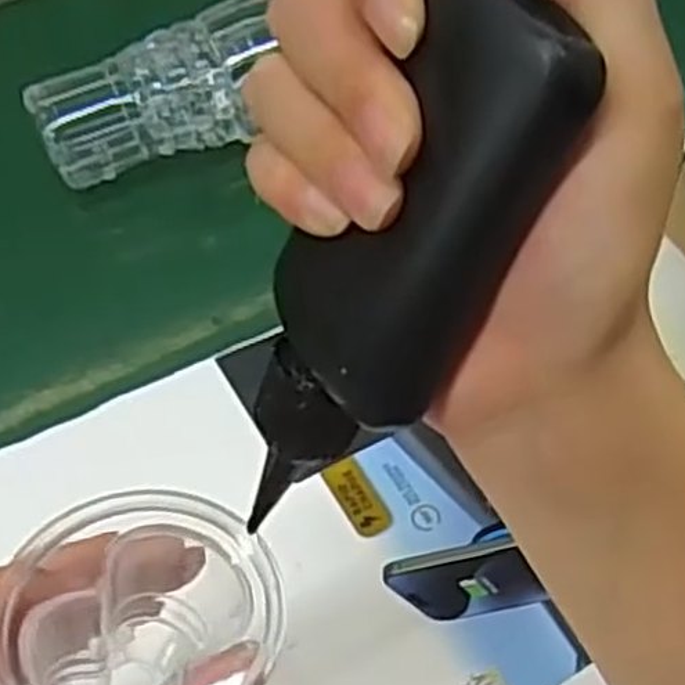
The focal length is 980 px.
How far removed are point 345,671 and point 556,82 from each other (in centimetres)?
29.0

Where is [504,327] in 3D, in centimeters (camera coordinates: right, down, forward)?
(3.4, -0.3, 20.2)

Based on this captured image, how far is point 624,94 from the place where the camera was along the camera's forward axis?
0.183 metres

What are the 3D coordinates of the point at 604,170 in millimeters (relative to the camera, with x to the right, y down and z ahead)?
(50, -32, 185)

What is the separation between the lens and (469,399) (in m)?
0.216

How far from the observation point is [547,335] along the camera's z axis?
0.645 ft

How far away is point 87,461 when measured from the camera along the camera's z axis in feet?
1.551

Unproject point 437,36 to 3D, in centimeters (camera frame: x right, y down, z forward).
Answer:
(1.9, -5.6, 19.1)

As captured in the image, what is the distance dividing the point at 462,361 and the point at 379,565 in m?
0.232

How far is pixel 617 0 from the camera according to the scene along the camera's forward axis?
0.607 feet

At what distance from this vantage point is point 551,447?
21.8 cm

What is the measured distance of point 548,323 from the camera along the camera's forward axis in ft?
0.639

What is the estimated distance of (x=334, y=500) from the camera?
44.3cm

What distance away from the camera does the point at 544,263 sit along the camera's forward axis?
191 mm
